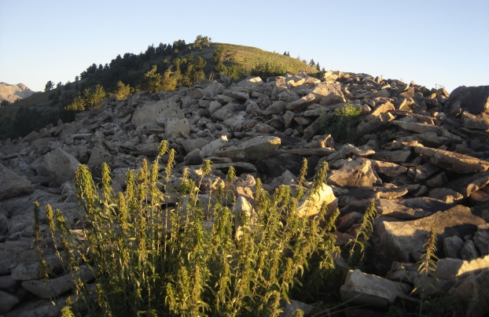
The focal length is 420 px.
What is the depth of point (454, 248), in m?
5.590
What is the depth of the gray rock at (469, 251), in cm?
546.1
